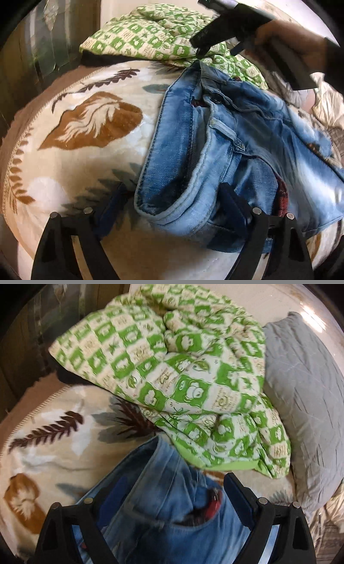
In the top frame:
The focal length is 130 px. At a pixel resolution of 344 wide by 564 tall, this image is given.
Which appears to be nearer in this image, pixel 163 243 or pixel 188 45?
pixel 163 243

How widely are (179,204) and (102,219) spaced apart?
0.048 m

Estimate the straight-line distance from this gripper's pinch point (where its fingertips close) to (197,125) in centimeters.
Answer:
6.6

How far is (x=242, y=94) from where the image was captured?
8.31 inches

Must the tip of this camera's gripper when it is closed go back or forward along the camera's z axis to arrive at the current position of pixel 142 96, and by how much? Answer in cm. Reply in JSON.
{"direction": "forward", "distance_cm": 6.4}

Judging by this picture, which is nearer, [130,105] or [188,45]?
[130,105]

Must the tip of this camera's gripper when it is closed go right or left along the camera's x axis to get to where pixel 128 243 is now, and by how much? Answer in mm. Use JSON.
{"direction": "left", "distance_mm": 31}

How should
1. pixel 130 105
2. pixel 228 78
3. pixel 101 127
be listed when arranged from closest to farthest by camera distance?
pixel 101 127
pixel 130 105
pixel 228 78

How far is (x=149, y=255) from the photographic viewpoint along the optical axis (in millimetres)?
71

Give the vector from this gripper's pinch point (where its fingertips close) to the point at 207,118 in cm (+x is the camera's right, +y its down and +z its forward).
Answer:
(4.1, -6.7, 1.0)

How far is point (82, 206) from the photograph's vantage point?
0.274 ft

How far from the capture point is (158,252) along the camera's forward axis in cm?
7.4

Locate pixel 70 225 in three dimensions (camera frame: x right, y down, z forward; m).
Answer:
(-0.060, 0.046, 0.051)

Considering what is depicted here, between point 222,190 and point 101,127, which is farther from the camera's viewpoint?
point 101,127

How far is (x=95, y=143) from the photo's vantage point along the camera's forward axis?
0.124 metres

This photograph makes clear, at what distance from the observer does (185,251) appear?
7.6cm

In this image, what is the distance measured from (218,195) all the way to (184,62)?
37.9 centimetres

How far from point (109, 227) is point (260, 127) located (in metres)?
0.207

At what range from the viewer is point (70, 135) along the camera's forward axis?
125 mm

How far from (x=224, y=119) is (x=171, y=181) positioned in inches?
3.77

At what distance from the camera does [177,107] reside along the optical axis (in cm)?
15.8

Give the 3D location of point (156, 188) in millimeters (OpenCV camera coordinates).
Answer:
(-11, 30, 95)

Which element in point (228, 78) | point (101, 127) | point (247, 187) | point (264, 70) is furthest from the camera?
point (264, 70)

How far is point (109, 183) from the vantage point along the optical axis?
0.103m

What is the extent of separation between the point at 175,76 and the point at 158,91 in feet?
0.343

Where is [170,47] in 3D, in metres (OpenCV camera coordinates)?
(-0.003, -0.287, 0.299)

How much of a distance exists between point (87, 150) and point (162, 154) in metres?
0.079
